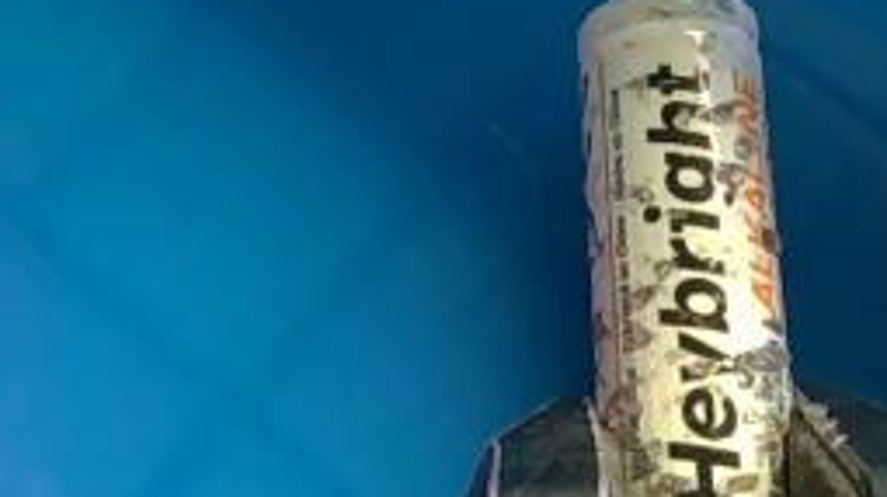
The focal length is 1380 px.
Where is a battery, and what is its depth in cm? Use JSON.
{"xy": [683, 245], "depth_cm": 10.2}
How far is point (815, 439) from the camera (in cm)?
9.0
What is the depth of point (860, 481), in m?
0.081
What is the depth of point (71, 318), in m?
0.126
